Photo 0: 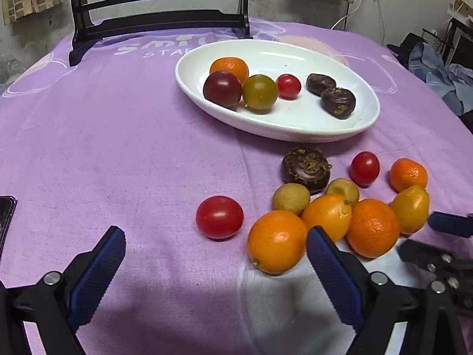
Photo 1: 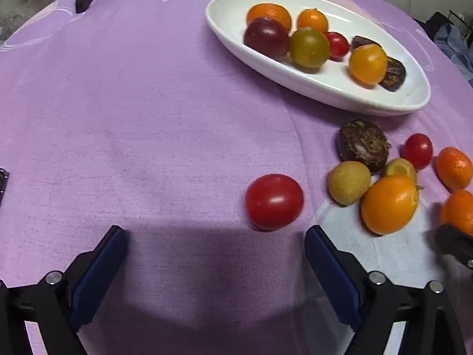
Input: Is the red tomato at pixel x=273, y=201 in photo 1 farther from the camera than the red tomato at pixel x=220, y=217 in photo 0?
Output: No
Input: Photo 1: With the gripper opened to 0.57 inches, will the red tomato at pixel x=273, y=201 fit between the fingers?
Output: No
